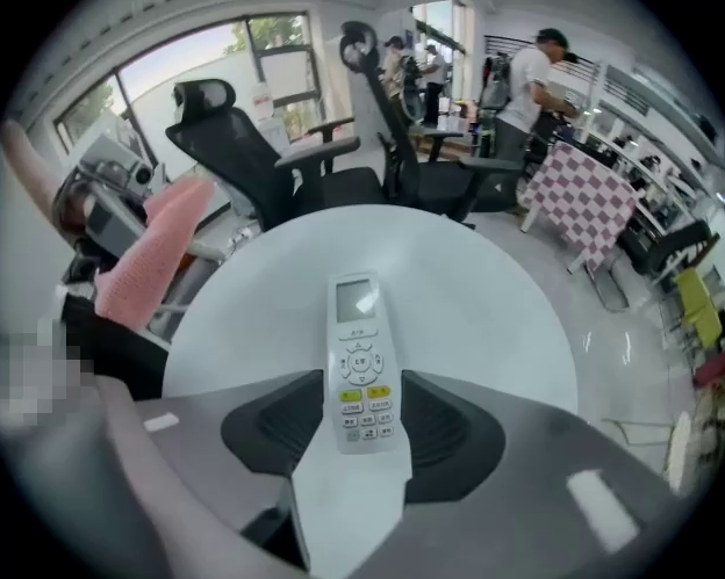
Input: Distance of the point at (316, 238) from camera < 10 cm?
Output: No
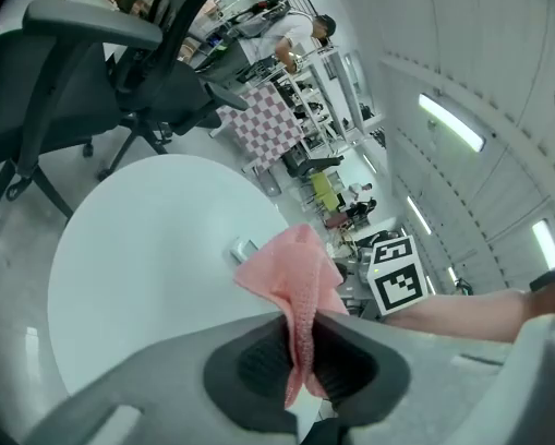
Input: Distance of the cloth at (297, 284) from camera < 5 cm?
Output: No
